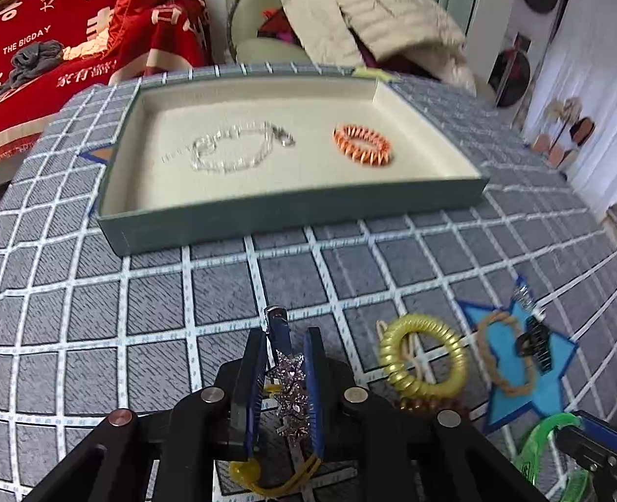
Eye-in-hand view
How much is the distance from the spot at [515, 280] to the spot at [371, 87]?
[a] 28 centimeters
[b] 40 centimeters
[c] 14 centimeters
[d] 20 centimeters
[a]
I want the depth gap: how far behind the yellow elastic at [277, 480] is the spot at [155, 63]?
[a] 120 centimeters
[b] 55 centimeters
[b]
I'd like to know which is nearer the camera: the spot at [515, 280] or the spot at [144, 392].
[a] the spot at [144, 392]
[b] the spot at [515, 280]
[a]
Can you tell how much farther the camera is from the spot at [275, 48] than from the sparkly silver hair clip at [293, 395]?
[a] 55 centimeters
[b] 91 centimeters
[a]
